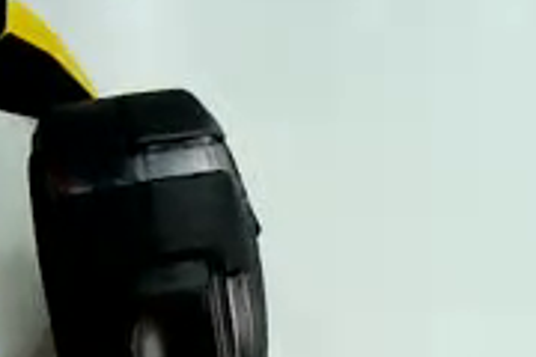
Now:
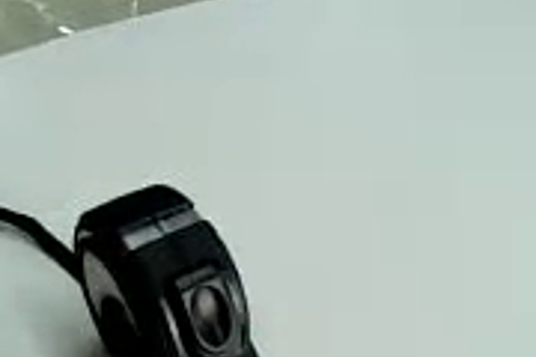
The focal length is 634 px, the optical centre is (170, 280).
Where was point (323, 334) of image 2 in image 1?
out of view
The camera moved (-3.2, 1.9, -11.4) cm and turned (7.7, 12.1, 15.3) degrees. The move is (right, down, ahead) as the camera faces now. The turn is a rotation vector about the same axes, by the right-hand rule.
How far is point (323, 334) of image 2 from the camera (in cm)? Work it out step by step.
Same point in image 1: out of view, so can't triangulate
Depth by eye ≈ 29.9 cm
